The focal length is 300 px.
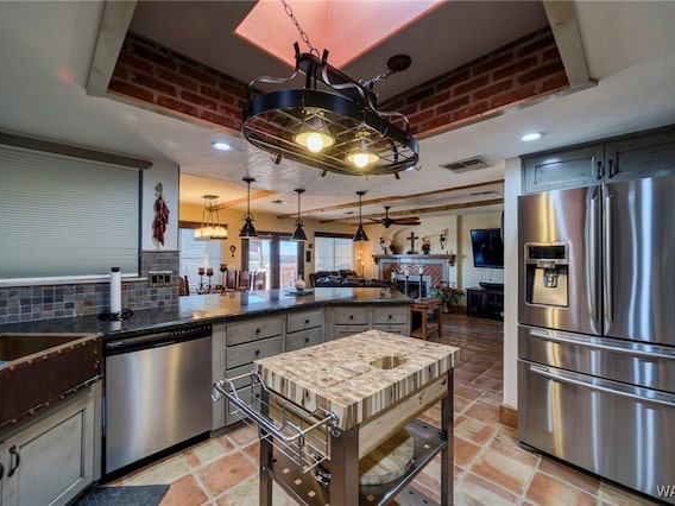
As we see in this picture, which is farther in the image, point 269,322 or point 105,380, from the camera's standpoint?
point 269,322

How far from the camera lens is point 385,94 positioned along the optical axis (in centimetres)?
207

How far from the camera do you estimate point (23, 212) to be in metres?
2.17

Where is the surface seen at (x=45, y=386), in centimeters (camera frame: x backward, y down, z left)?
(-149, 64, 140)

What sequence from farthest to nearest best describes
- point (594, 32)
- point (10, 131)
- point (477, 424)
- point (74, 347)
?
point (477, 424), point (10, 131), point (74, 347), point (594, 32)

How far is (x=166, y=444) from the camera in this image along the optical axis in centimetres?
214

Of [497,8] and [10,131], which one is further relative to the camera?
[10,131]

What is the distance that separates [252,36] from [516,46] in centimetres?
135

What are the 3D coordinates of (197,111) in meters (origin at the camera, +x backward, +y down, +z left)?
(-1.80, -0.83, 0.81)

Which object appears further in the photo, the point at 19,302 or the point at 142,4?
the point at 19,302

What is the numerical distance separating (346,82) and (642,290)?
204 cm

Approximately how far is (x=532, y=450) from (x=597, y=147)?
2201 mm

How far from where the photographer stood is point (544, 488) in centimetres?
183

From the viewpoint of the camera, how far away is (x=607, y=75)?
1344 mm

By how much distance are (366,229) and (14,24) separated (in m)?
9.47

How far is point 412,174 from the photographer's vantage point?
316 cm

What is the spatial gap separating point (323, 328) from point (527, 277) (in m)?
1.91

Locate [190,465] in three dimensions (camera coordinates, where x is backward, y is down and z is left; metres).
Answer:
(-2.09, 1.44, 0.99)

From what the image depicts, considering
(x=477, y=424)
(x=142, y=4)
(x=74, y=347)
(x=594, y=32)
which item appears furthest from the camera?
(x=477, y=424)

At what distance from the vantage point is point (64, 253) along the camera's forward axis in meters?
2.33

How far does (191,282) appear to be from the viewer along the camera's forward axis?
686cm

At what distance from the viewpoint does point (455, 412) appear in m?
2.73

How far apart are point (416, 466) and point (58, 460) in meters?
1.82
